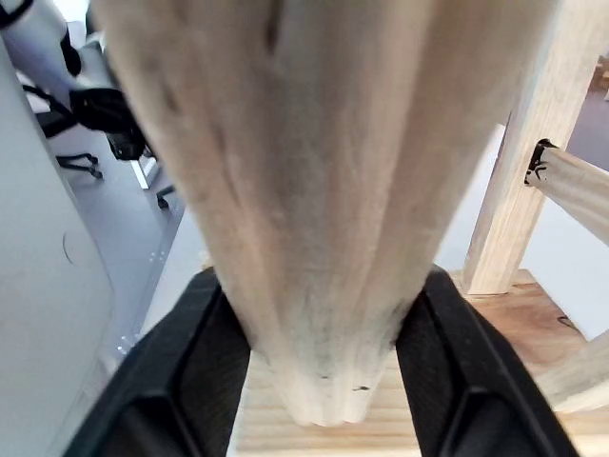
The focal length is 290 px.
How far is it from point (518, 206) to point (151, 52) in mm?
218

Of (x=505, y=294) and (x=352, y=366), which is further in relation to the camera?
(x=505, y=294)

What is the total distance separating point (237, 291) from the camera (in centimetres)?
6.2

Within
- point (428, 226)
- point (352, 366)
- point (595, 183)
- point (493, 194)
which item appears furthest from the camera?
point (493, 194)

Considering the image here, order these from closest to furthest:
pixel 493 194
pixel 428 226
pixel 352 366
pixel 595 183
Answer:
pixel 428 226 < pixel 352 366 < pixel 595 183 < pixel 493 194

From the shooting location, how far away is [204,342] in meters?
0.060

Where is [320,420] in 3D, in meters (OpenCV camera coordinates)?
(0.004, 0.076, 0.124)

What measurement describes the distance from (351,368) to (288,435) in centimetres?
9.4

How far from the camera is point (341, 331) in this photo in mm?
69

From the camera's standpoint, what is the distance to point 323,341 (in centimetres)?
7.2

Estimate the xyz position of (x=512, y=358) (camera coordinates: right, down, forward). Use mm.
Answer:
(40, 23, 58)

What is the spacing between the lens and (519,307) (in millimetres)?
220

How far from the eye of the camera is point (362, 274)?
0.189 ft

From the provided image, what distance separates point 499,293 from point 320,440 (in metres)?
0.173

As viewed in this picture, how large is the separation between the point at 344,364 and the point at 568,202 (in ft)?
0.508

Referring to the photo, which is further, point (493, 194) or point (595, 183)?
point (493, 194)

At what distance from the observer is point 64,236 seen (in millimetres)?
188

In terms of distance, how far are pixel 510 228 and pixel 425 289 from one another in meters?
0.174

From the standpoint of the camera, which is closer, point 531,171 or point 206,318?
point 206,318

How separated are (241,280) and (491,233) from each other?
0.654 feet

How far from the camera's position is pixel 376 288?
0.199 ft

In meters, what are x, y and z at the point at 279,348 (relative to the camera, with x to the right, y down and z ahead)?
(-0.008, 0.028, 0.076)

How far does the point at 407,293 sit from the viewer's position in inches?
2.49
